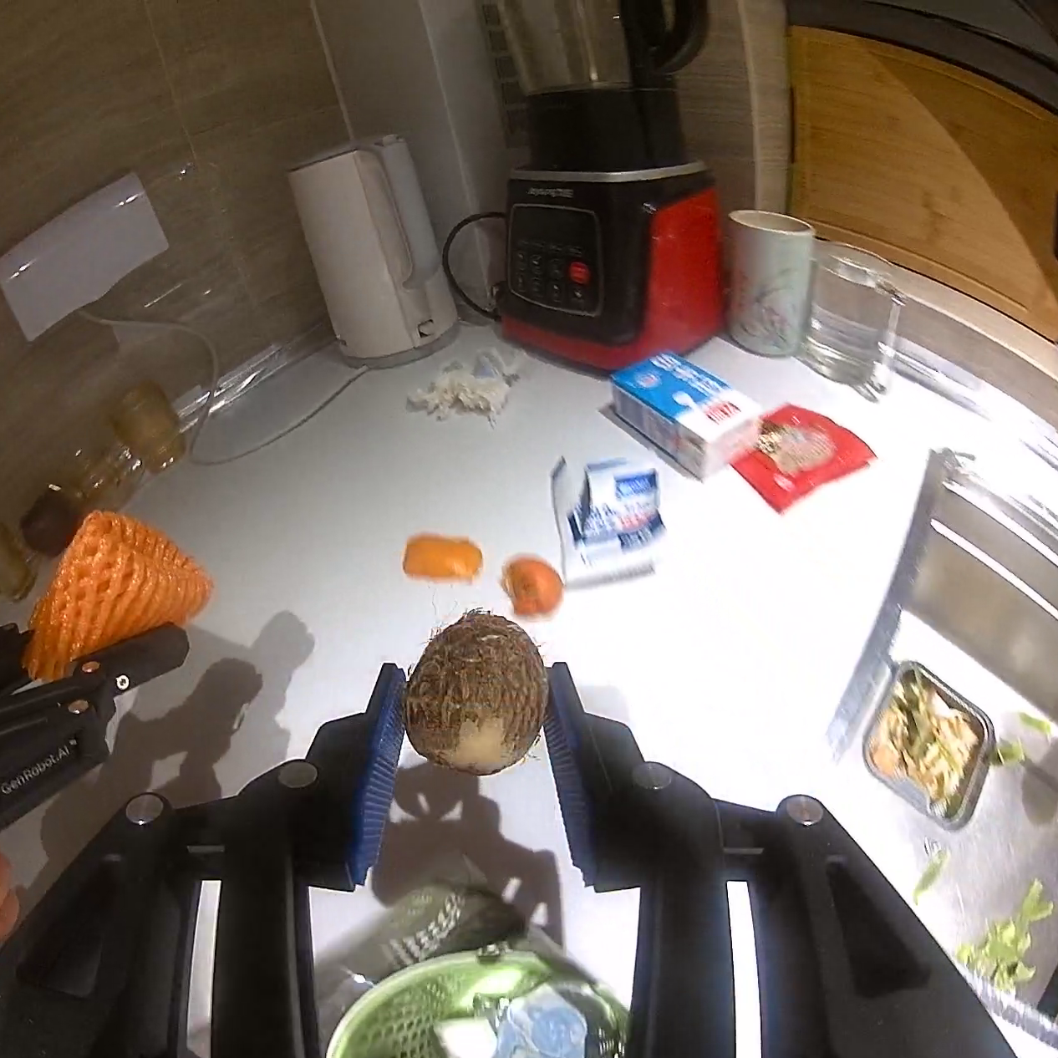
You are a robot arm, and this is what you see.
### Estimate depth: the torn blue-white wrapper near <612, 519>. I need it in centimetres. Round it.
33 centimetres.

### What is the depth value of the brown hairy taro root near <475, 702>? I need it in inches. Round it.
4 inches.

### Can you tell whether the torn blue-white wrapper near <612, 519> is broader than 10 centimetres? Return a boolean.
False

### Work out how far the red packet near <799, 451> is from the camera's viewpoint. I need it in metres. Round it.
0.33 metres.

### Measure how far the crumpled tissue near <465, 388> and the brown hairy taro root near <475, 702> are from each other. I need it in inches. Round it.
15 inches.

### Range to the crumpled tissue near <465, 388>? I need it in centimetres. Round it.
44 centimetres.

